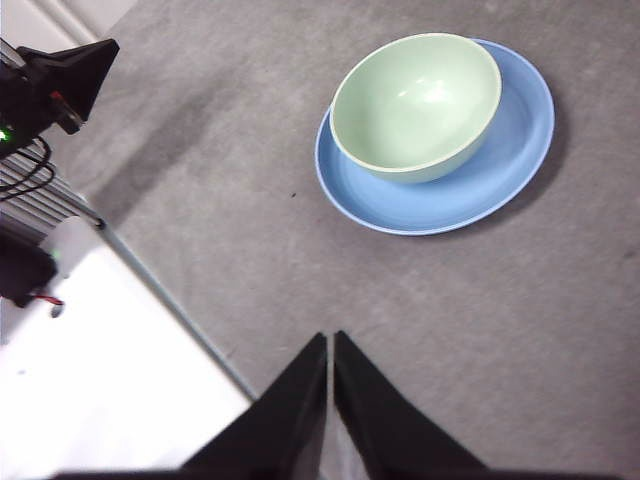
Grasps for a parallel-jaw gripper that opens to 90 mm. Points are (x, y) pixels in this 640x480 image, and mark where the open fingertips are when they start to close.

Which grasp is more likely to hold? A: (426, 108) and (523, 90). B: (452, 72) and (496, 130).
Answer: A

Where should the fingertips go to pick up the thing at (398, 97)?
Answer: [[351, 187], [388, 145]]

